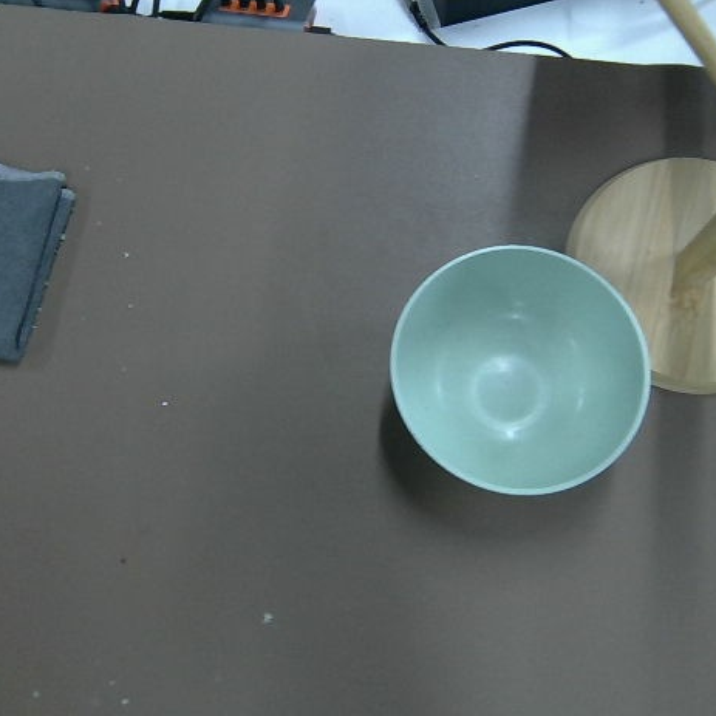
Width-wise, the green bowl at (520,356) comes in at 0.13 m.
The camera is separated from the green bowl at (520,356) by 0.42 m.
